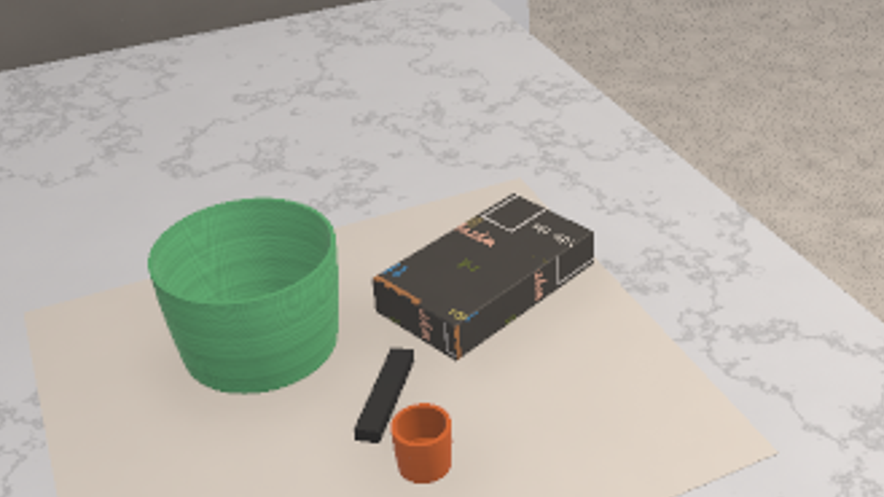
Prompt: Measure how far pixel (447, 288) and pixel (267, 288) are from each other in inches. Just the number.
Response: 5.3

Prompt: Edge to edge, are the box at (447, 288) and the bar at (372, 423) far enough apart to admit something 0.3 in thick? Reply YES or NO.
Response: YES

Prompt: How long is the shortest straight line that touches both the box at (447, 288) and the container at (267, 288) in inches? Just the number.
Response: 0.9

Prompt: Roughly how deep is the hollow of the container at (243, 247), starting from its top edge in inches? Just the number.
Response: 2.9

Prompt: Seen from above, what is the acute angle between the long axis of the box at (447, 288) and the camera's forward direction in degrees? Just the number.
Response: 48

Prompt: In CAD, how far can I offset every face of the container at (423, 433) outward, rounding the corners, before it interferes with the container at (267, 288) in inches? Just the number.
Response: 3.5

